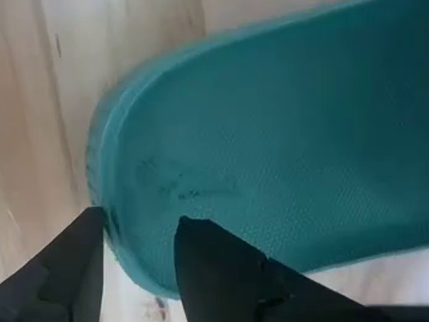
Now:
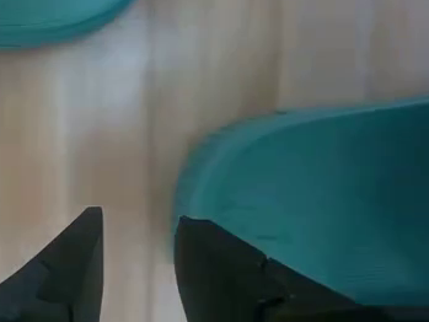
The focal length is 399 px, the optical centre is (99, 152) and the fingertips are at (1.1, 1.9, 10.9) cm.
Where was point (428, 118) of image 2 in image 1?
[391, 15]
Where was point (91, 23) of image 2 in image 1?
out of view
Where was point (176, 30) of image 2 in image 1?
out of view
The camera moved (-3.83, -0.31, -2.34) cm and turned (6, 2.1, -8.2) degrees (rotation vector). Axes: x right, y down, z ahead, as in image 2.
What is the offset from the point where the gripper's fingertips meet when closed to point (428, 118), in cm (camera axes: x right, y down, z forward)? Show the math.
Same point in image 1: (391, 15)
Lens distortion: small
With the camera's turn undone = (391, 15) rotated by (-6, -2.1, 8.2) degrees = (375, 102)
Disparity in x = 375 - 428 = -53 px
Pixels from centre = 375 - 99 = 276 px
Depth = (focal length * move right - pixels from centre * move ahead) / disparity = (399 * (-3.83) - 276 * (-2.34)) / (-53) = (-1528.17 - (-645.84)) / (-53) = -882.33 / (-53) = 16.6 cm
Right of the camera: about 13.9 cm
Down from the camera: about -1.5 cm
From the fingertips = (right, down, depth) - fingertips = (13.9, -1.5, 16.6) - (1.1, 1.9, 10.9) = (12.8, -3.4, 5.7) cm
Would closing now pinch that exact spot? no
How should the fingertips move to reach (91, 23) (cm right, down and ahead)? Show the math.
Same point in image 1: out of view, so can't triangulate
Depth: about 12.3 cm
Right of the camera = (x - centre x) * depth / focal length = (91 - 99) * 12.3 / 399 = -0.2 cm
Down from the camera = (y - centre y) * depth / focal length = (23 - 152) * 12.3 / 399 = -4.0 cm
From the fingertips = (right, down, depth) - fingertips = (-0.2, -4.0, 12.3) - (1.1, 1.9, 10.9) = (-1.3, -5.9, 1.4) cm
Would closing now pinch that exact spot? no
